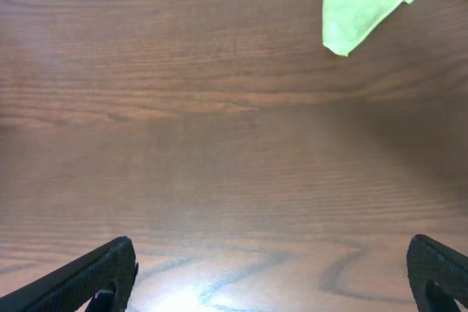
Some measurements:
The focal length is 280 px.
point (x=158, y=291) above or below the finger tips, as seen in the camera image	Below.
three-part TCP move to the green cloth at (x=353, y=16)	Right 0.11 meters; up 0.08 meters; forward 0.34 meters.
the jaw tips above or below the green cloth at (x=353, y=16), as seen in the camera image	Below.
